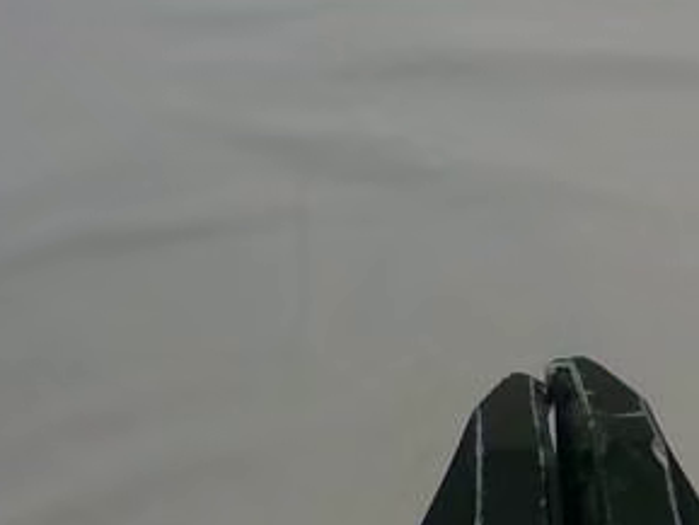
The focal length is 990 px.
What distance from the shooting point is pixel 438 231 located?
1.617ft

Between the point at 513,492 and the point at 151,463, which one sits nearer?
the point at 513,492

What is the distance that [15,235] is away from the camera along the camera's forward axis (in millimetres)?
606

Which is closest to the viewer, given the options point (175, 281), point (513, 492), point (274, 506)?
point (513, 492)

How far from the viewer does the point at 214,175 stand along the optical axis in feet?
1.889

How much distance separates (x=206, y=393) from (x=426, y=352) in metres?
0.106

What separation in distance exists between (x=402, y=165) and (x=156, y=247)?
14.0 cm

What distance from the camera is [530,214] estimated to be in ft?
1.581

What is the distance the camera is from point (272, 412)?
0.456 m

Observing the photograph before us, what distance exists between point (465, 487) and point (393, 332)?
37.8 cm

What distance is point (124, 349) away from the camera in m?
0.512

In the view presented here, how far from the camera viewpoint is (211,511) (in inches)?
17.08

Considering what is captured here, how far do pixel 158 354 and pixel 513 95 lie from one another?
0.231m

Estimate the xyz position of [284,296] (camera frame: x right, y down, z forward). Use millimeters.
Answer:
(-31, 17, 498)

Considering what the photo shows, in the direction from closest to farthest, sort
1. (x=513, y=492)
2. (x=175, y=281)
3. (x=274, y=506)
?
(x=513, y=492)
(x=274, y=506)
(x=175, y=281)

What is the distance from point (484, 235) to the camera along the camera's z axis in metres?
0.483

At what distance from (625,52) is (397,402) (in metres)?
0.244

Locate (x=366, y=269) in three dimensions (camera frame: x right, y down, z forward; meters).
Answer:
(0.009, 0.004, 0.492)

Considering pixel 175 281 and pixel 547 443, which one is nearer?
pixel 547 443

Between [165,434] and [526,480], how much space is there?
1.325 ft

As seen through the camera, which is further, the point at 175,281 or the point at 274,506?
the point at 175,281

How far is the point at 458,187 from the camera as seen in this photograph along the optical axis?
50.9 cm

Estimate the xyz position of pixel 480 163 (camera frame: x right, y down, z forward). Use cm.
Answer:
(6.8, -5.1, 51.5)
